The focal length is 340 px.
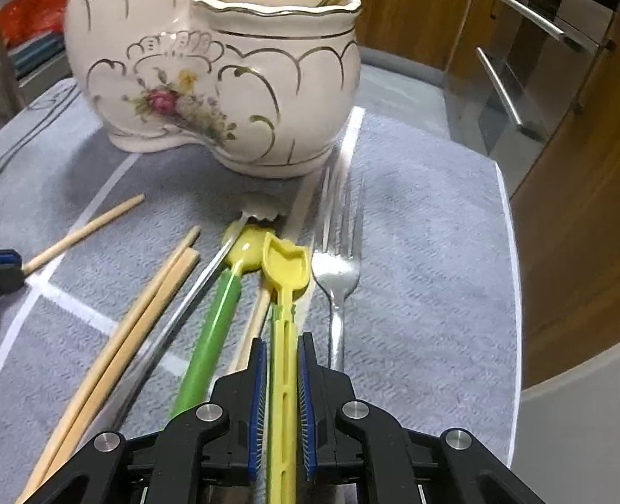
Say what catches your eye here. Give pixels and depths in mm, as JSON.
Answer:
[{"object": "steel fork", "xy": [337, 264], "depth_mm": 158}, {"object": "yellow plastic utensil", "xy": [283, 298], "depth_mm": 138}, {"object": "green-handled yellow spoon", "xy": [212, 324], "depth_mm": 127}]

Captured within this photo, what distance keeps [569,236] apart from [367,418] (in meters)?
0.473

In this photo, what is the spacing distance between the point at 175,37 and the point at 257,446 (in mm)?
167

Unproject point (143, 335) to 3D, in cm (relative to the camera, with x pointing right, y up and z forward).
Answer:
(-6.9, -3.5, 12.4)

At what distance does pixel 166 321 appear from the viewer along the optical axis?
0.131 meters

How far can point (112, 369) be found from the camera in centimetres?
11.2

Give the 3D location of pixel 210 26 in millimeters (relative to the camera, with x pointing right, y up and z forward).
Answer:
(-41, 98, 116)

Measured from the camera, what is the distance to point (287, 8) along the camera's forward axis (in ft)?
0.346

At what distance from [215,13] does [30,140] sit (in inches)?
8.04

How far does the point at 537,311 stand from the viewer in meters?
0.416

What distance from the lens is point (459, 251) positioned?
172mm

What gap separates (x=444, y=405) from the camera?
0.405 feet

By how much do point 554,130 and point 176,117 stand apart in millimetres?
596

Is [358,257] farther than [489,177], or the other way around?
[489,177]

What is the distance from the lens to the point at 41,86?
0.371m

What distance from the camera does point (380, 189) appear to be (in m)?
0.190

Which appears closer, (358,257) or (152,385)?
(152,385)

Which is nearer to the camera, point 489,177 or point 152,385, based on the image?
point 152,385
